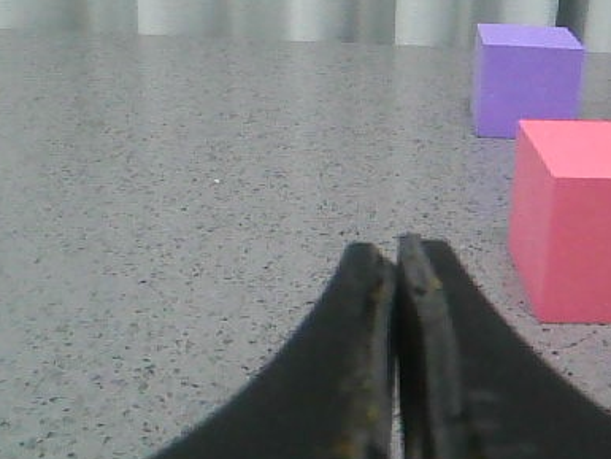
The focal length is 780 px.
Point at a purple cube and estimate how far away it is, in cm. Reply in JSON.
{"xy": [527, 67], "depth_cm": 47.3}
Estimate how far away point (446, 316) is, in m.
0.093
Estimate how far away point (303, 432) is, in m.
0.067
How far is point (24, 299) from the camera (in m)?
0.298
